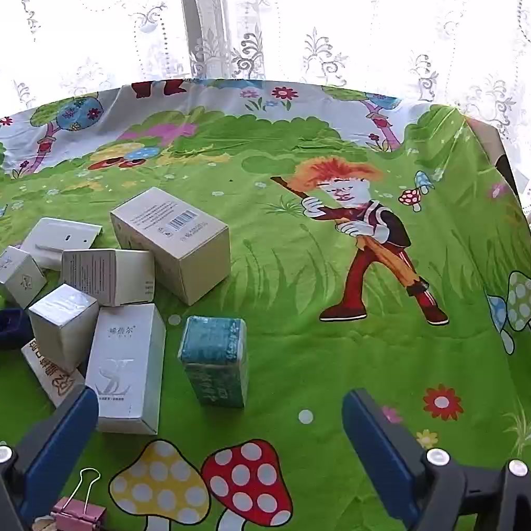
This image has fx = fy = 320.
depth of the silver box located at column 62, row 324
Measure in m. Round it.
0.18 meters.
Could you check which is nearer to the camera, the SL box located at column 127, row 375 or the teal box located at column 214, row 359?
The teal box.
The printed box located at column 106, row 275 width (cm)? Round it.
4 centimeters.
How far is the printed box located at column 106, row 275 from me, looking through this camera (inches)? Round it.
8 inches.
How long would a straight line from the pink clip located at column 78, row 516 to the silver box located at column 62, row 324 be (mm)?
122 millimeters.
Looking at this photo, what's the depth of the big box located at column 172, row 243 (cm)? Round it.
23 centimeters.
